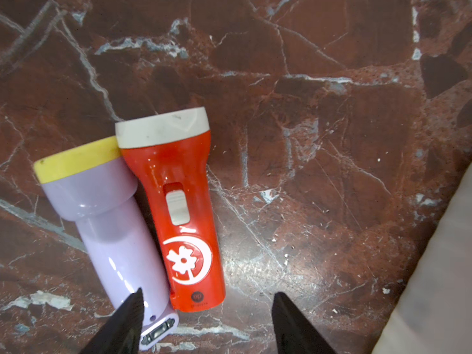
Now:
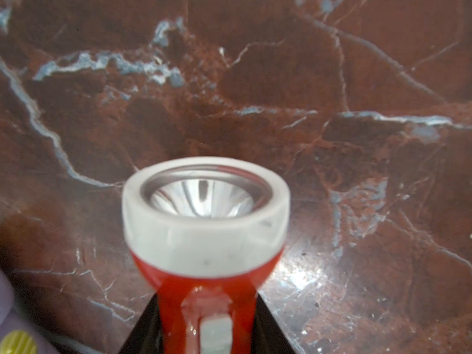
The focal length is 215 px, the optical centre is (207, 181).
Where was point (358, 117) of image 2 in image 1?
[295, 78]
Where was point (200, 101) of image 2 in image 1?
[198, 68]
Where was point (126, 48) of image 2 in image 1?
[153, 35]
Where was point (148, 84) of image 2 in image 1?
[166, 57]
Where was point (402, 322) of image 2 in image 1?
[342, 230]
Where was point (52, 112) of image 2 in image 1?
[104, 75]
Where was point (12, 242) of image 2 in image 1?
hidden
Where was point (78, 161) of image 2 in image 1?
[118, 108]
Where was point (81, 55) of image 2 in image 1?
[126, 39]
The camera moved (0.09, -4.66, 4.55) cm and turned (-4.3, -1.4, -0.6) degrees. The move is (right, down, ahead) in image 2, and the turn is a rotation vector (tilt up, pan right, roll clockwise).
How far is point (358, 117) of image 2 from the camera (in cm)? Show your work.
Match in image 1: (295, 78)
Lens distortion: small, but non-square pixels can throw off triangulation
Estimated depth ≈ 8.2 cm
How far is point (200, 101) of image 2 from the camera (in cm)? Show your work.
Match in image 1: (198, 68)
Lens distortion: small, but non-square pixels can throw off triangulation
Estimated depth ≈ 8.2 cm
